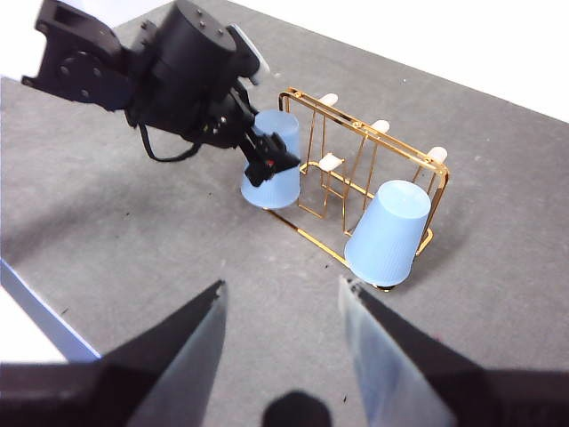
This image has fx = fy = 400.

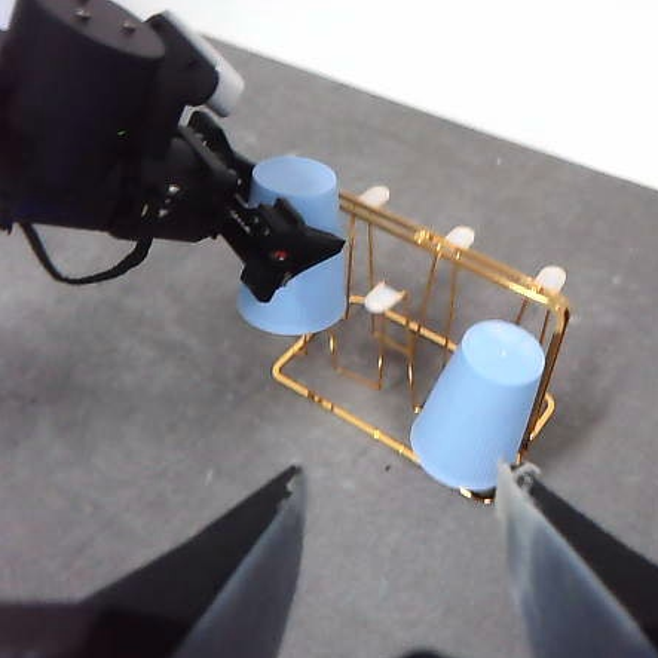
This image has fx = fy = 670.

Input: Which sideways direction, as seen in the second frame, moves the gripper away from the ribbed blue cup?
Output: left
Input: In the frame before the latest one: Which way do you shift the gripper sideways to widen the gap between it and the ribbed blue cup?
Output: left
